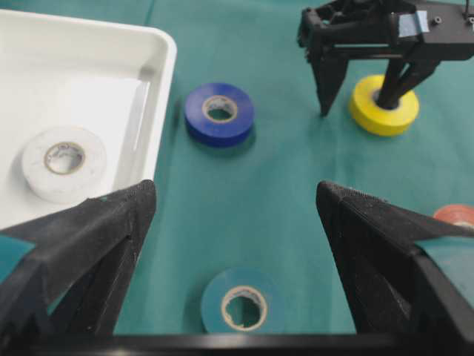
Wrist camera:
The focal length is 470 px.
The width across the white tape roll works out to 7.4 cm.
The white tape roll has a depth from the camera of 45.3 cm.
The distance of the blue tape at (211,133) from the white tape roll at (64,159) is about 14.5 cm.
